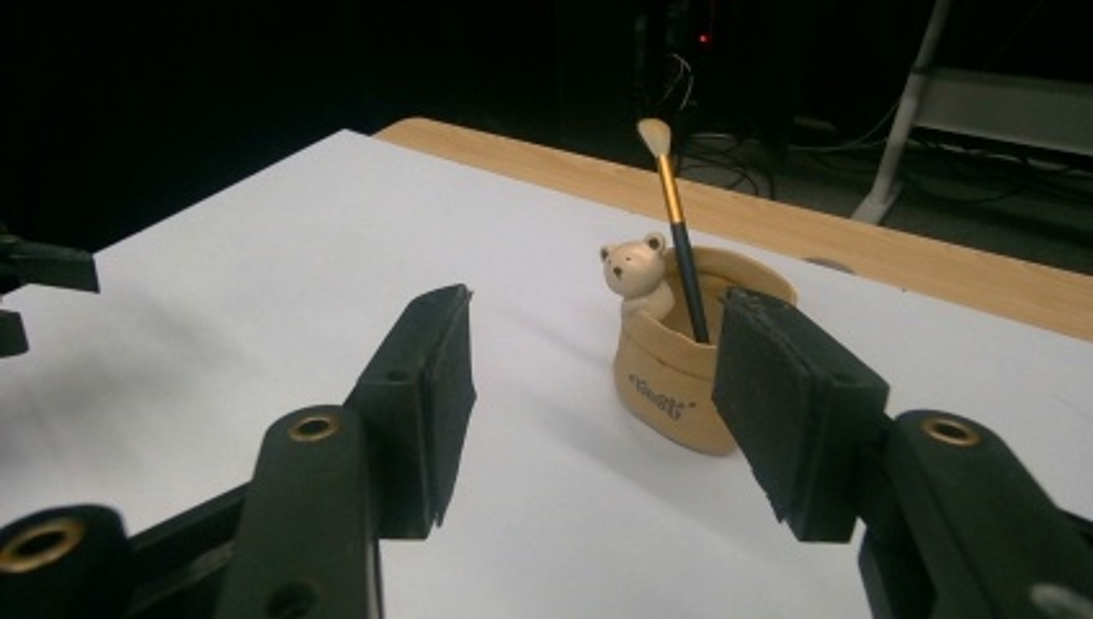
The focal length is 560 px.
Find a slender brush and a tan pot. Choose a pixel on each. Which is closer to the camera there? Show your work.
Slender brush: at (653, 132), depth ≈ 27.7 cm
Tan pot: at (666, 364), depth ≈ 25.1 cm
Compare the depths: 25.1 < 27.7
Answer: tan pot
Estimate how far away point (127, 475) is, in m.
0.31
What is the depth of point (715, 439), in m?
0.27
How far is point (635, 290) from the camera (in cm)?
24.7
